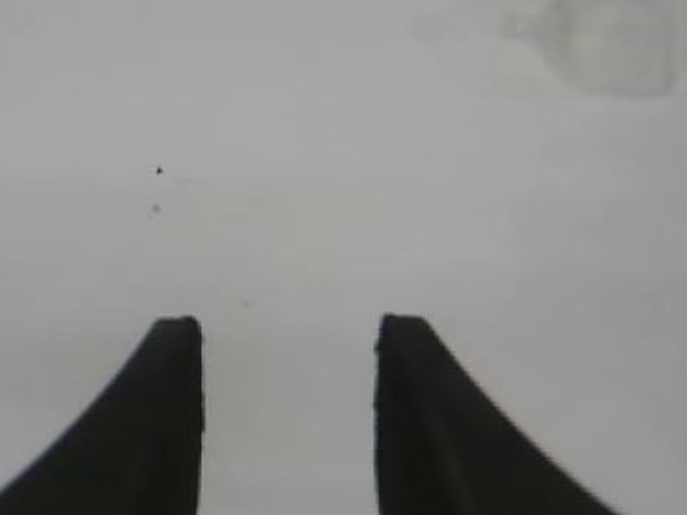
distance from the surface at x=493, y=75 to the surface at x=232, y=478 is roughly 8.6 inches
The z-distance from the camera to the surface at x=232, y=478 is 14.0 inches.
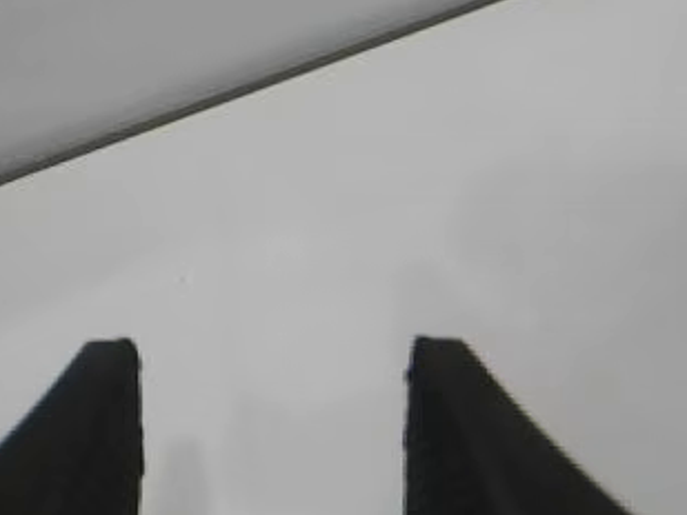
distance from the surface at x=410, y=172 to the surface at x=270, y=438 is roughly 3.5 inches
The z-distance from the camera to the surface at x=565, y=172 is 13.8 inches.
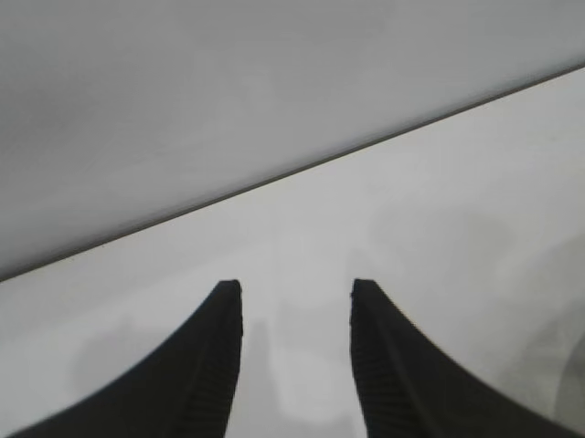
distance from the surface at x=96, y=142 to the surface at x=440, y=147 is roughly 9.9 inches
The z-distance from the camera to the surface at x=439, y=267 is 13.0 inches.
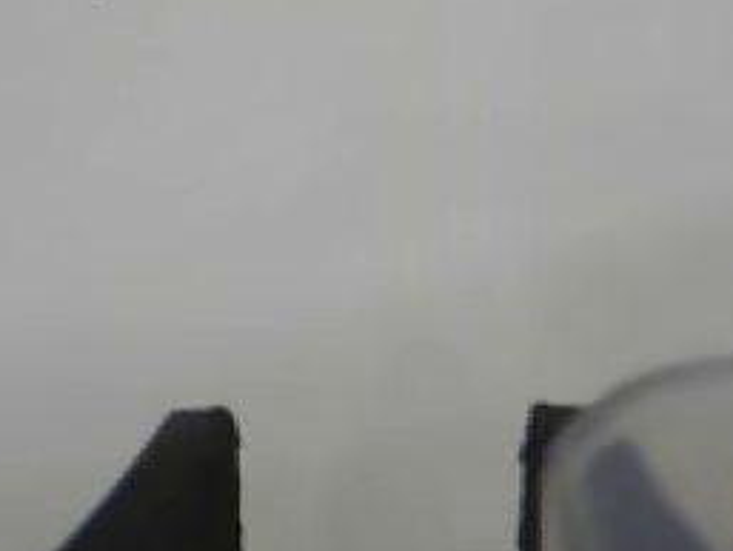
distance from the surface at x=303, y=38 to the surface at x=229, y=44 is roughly 0.5 inches
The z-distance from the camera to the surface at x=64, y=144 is 9.3 inches.
